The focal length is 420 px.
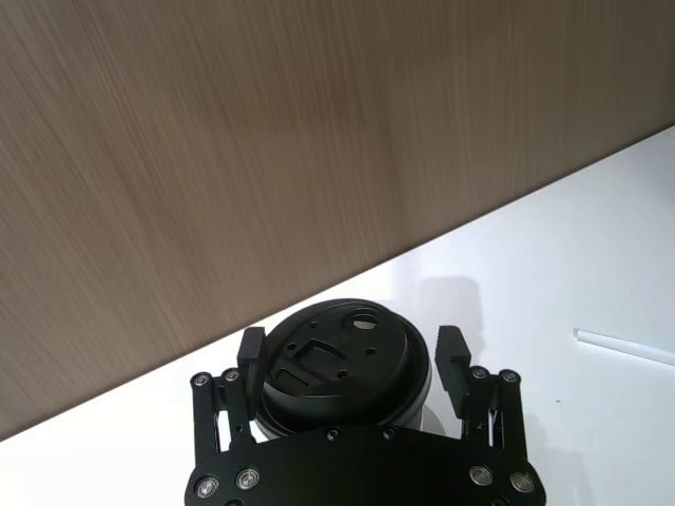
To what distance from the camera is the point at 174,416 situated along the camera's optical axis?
13.02 inches

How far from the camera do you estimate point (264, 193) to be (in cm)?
36.5

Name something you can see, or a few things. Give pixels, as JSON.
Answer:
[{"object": "lid", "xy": [339, 354]}]

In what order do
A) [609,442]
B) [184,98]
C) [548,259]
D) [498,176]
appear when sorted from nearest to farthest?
1. [609,442]
2. [184,98]
3. [548,259]
4. [498,176]

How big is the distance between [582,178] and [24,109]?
1.833 ft

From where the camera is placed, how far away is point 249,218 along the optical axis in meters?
0.369

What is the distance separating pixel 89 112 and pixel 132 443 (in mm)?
246

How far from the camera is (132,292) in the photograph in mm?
348

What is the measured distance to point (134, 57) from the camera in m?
0.286

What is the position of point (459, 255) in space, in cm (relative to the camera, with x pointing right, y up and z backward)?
(12.3, -0.1, -41.6)

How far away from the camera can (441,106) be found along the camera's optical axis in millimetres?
412

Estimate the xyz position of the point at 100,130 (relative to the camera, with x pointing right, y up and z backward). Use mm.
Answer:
(-168, 89, -293)

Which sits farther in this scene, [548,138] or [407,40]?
[548,138]

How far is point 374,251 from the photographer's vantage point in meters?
0.445

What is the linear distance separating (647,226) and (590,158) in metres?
0.188

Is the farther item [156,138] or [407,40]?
[407,40]

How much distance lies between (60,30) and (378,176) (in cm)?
27.1

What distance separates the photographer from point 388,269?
1.424ft
